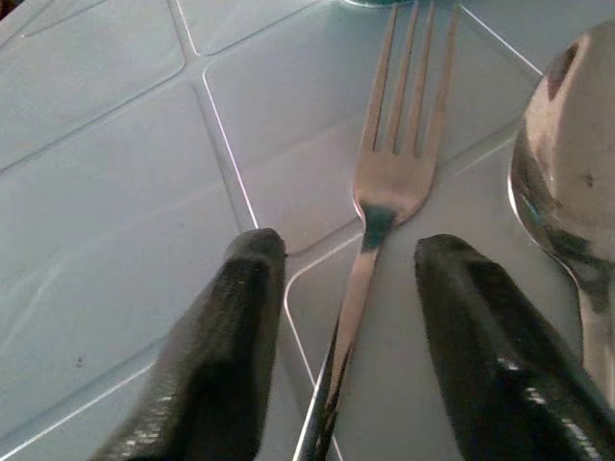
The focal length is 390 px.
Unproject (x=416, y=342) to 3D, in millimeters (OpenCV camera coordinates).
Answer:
(25, 27, 91)

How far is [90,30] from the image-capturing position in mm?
189

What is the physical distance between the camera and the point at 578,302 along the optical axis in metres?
0.089

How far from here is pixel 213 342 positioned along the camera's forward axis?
6.0 centimetres

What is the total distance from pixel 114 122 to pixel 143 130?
15 millimetres

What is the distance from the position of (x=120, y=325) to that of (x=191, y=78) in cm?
9.9

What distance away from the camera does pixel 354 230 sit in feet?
0.365

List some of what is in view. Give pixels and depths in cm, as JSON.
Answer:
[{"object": "spoon", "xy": [567, 181], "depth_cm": 10.1}, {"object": "fork", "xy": [390, 197], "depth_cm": 11.4}]

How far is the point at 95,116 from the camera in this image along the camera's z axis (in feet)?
0.508

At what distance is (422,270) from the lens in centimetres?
10.0

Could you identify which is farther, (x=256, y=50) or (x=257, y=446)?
(x=256, y=50)

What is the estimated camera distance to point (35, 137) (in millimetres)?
154

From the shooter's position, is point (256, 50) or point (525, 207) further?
point (256, 50)

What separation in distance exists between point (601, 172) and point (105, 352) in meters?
0.140

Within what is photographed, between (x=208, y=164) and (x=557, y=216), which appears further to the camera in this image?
(x=208, y=164)

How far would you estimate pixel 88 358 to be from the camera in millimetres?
107

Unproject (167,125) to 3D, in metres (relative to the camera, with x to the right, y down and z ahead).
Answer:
(-0.052, -0.038, 0.145)

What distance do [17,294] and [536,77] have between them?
17.8 centimetres
